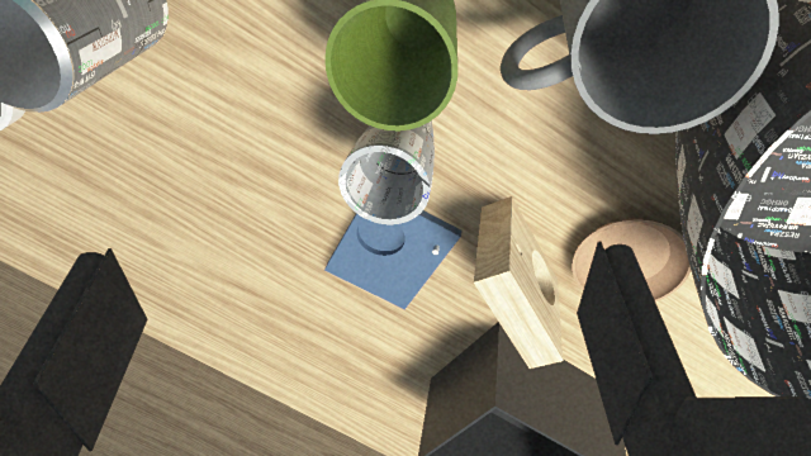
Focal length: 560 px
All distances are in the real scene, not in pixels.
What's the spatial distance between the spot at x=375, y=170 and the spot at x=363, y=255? 11.5 centimetres.
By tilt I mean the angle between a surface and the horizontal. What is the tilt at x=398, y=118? 83 degrees.
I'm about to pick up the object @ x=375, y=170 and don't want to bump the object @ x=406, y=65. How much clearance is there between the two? 1.4 centimetres.
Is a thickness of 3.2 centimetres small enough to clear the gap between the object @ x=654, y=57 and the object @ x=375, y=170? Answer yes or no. Yes.
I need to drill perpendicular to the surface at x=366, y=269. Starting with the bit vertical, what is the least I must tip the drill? 0 degrees.
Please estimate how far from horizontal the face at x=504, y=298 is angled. 0 degrees.
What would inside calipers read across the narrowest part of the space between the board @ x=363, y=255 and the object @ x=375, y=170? 4.2 centimetres.
